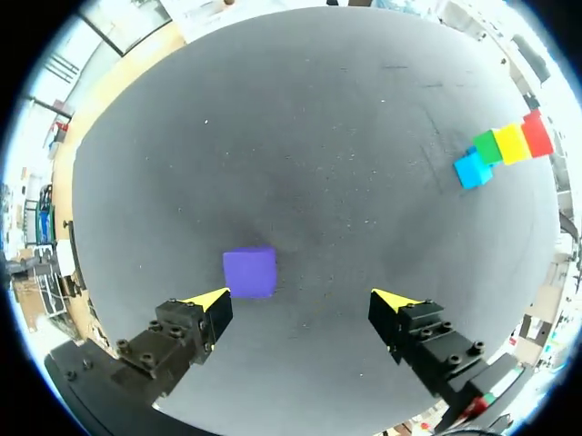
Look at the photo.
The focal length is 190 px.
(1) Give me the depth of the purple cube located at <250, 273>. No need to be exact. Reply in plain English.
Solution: The purple cube located at <250, 273> appears at a camera distance of 112 mm.
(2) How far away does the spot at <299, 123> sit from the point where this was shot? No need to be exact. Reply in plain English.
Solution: The spot at <299, 123> appears at a camera distance of 145 mm.
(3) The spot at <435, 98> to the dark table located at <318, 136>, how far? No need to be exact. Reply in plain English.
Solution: As the crow flies, the spot at <435, 98> to the dark table located at <318, 136> is 163 mm.
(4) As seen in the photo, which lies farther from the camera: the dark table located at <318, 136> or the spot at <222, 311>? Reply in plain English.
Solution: Checking the dark table located at <318, 136> against the spot at <222, 311>, the farther from the camera turns out to be the dark table located at <318, 136>.
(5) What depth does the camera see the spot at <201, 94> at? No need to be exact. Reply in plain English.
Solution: Measured from the camera, the spot at <201, 94> is 145 mm away.
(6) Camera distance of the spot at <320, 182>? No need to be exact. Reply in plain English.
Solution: The distance between the camera and the spot at <320, 182> comes out to 144 mm.
